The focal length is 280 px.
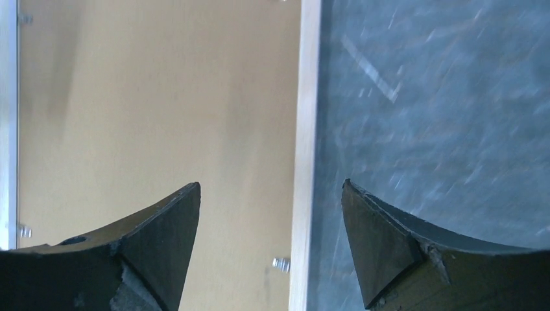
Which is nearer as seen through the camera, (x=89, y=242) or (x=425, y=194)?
(x=89, y=242)

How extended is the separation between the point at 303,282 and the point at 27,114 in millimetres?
349

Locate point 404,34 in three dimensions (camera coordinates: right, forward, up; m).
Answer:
(0.107, 0.227, 0.099)

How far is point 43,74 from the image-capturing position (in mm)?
305

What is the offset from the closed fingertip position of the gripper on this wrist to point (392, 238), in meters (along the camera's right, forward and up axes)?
(0.038, -0.063, -0.009)

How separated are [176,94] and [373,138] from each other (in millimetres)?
188

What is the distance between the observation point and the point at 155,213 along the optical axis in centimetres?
9.8

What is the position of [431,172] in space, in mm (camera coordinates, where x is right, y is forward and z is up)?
(128, 226, -13)

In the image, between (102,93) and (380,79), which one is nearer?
(380,79)

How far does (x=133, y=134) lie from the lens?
11.16 inches

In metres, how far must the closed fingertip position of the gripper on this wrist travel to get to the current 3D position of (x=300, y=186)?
0.103

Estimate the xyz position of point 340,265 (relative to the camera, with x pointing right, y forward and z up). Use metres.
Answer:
(0.058, 0.244, -0.095)

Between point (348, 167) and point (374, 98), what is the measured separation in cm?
6.1

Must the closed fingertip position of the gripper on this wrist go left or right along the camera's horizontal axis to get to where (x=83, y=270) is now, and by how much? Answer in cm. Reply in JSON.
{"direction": "left", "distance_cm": 3.8}

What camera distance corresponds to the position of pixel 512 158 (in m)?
0.213

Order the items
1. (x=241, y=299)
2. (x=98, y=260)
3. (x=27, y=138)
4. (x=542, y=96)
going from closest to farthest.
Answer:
1. (x=98, y=260)
2. (x=542, y=96)
3. (x=241, y=299)
4. (x=27, y=138)

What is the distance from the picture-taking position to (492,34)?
21.4 centimetres

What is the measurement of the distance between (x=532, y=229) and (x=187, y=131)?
297 millimetres

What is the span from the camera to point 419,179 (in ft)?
0.747

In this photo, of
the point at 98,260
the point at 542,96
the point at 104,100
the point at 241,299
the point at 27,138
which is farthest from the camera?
the point at 27,138

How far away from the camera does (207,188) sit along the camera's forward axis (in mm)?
268

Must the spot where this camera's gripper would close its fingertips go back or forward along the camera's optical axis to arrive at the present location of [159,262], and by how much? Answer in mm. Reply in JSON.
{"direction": "back", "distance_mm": 55}

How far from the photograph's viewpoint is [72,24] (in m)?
0.295

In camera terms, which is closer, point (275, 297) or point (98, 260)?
point (98, 260)

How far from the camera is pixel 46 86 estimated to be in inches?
12.03

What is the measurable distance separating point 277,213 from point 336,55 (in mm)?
147

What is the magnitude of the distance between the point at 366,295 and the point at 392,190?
13.9cm
